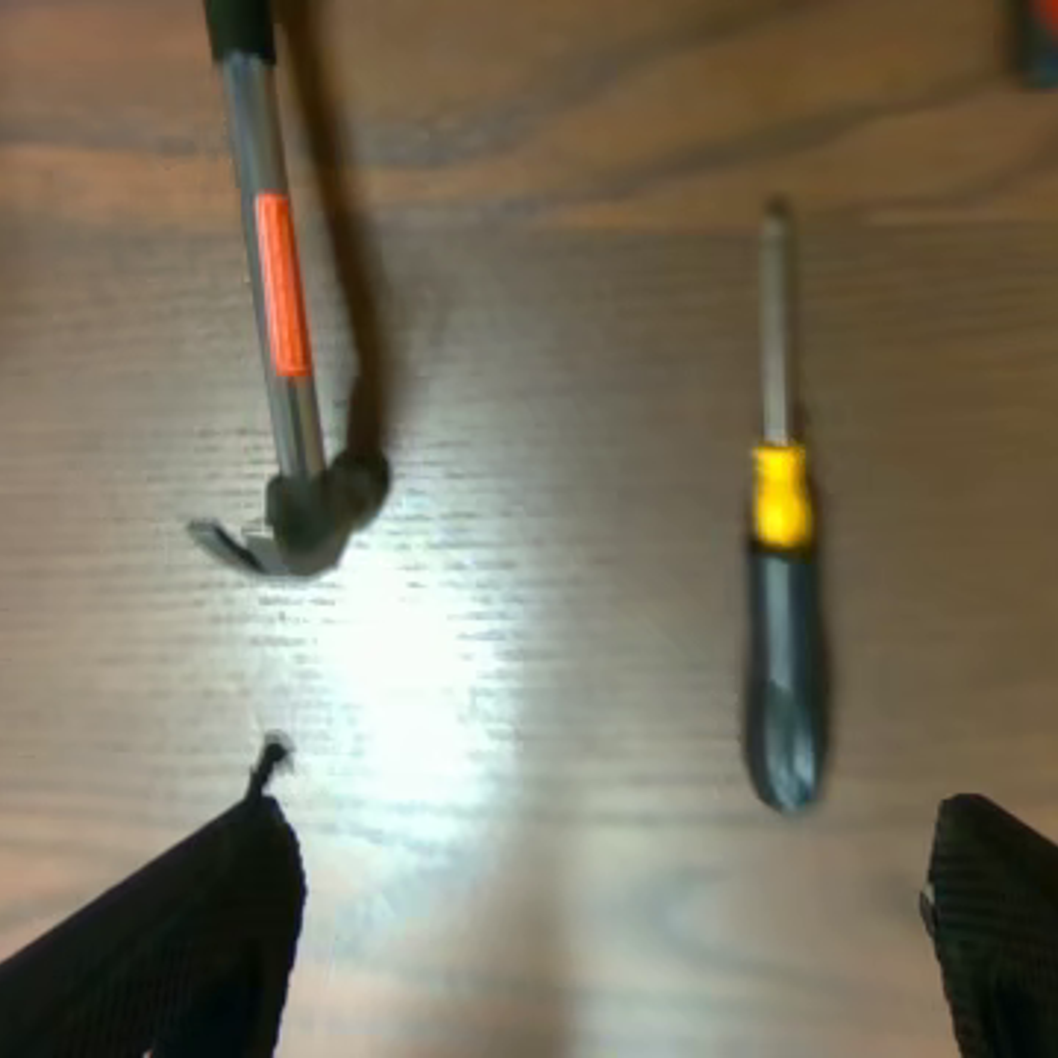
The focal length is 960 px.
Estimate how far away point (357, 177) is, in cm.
20.4
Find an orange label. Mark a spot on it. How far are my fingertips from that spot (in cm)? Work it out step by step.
Where the fingertips would meet: pixel (606, 875), depth ~ 9.5 cm
Orange label: pixel (286, 336), depth ~ 18.9 cm
Forward = object depth - fingertip depth = 18.9 - 9.5 = 9.4 cm
Right of the fingertips ~ -6.4 cm
Down from the fingertips ~ -7.2 cm
Straight-line distance = sqrt(forward**2 + right**2 + down**2) = sqrt(9.4**2 + (-6.4)**2 + (-7.2)**2) = 13.5 cm
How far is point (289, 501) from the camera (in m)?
0.20
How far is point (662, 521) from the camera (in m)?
0.23
